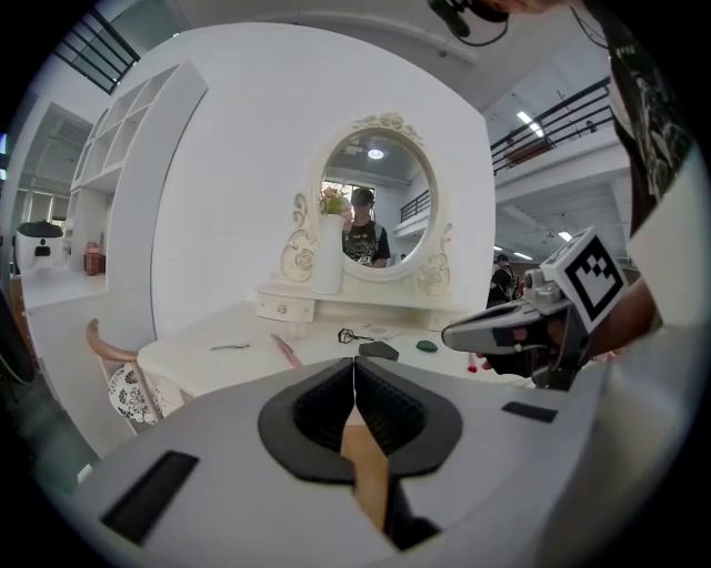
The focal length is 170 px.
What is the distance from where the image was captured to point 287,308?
1.509 feet

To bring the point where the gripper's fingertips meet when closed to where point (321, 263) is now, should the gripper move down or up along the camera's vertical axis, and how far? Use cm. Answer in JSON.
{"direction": "up", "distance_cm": 10.1}

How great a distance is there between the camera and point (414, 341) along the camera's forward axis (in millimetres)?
439

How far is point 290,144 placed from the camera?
0.529m

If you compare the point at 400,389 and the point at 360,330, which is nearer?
the point at 400,389

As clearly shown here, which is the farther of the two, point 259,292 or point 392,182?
point 392,182

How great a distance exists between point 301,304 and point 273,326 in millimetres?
100

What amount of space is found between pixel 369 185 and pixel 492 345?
649 millimetres

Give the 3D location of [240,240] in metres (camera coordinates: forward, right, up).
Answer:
(0.558, -0.426, 0.149)

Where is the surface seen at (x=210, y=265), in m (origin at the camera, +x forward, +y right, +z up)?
(0.557, -0.577, 0.056)

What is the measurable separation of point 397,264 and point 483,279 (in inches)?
19.09

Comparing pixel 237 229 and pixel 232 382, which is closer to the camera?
pixel 232 382

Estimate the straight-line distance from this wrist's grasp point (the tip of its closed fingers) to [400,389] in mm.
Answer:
46

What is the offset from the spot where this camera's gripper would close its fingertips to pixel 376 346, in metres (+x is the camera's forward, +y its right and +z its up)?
(0.238, 0.042, -0.094)

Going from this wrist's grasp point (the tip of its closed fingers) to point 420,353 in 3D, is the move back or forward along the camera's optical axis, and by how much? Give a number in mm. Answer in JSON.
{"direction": "forward", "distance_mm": 257}

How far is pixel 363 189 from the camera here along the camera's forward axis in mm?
604

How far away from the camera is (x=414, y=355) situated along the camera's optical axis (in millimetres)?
354

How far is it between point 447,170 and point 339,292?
2.309ft

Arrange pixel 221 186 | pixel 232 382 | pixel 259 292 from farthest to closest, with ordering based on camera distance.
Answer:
pixel 221 186 → pixel 259 292 → pixel 232 382

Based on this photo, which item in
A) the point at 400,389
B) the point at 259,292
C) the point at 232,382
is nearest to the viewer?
the point at 400,389

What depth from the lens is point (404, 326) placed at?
1.838 ft

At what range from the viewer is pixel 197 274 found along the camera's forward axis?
0.554 m

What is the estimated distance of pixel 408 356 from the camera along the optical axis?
347 millimetres

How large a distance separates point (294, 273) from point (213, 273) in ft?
1.178

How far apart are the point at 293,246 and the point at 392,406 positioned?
56.7 centimetres

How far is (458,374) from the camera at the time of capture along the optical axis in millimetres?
282

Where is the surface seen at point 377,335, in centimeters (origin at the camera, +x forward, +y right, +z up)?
(45.4, 6.7, -15.8)
